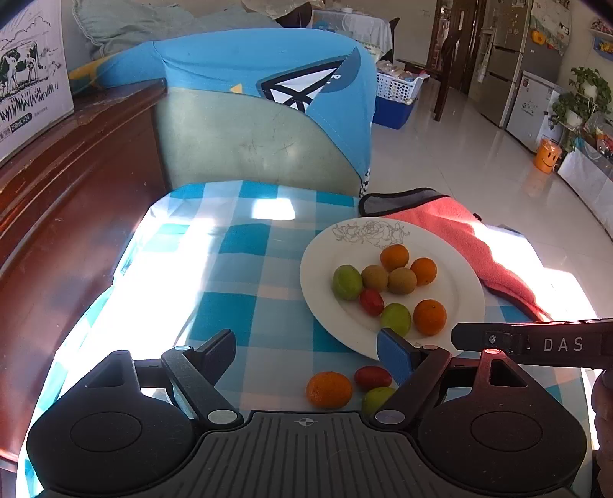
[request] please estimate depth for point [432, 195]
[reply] approximately 37.6 cm
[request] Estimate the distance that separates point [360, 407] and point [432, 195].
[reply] approximately 30.6 cm
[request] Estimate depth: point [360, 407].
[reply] approximately 20.5 cm
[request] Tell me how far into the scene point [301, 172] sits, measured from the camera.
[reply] approximately 40.5 cm
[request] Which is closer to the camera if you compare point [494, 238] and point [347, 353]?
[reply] point [347, 353]
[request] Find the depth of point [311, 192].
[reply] approximately 40.9 cm
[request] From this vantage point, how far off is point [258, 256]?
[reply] approximately 31.7 cm
